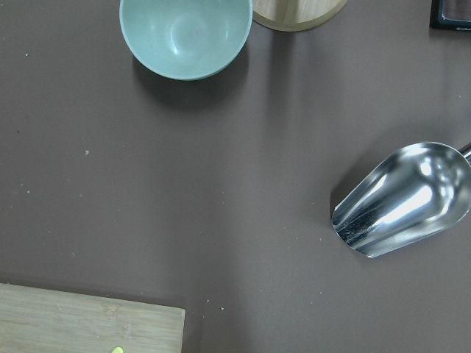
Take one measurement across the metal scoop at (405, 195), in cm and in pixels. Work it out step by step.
True size: about 9.4 cm
Edge pixels: (389, 156), (423, 238)
Size in the image = sqrt((423 - 389)^2 + (238 - 156)^2) = 89 px
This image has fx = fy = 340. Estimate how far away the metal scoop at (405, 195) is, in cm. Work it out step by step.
Depth = focal length * true size / size in the image = 340 * 9.4 / 89 = 35.9 cm
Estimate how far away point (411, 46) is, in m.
0.38
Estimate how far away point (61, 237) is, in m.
0.41
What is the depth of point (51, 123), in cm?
40.3
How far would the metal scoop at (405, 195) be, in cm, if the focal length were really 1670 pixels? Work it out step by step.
Depth = focal length * true size / size in the image = 1670 * 9.4 / 89 = 176.4 cm
